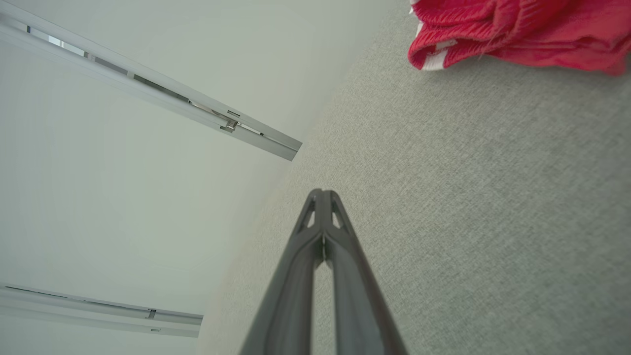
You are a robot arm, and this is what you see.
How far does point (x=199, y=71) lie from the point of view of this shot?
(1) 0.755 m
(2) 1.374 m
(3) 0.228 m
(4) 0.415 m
(4) 0.415 m
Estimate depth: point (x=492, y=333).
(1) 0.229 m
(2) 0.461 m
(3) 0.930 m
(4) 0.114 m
(4) 0.114 m
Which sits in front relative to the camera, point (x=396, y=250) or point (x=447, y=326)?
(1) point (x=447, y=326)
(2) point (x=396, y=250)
(1) point (x=447, y=326)
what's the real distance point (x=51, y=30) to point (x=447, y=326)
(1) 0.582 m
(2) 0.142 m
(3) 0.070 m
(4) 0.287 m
(1) 0.582 m
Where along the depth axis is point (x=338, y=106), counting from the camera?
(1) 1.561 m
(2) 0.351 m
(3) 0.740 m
(2) 0.351 m
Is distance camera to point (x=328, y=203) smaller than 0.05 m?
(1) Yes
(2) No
(2) No
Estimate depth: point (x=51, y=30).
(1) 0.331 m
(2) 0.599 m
(1) 0.331 m
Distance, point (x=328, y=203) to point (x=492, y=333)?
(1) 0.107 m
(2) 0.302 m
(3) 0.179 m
(1) 0.107 m
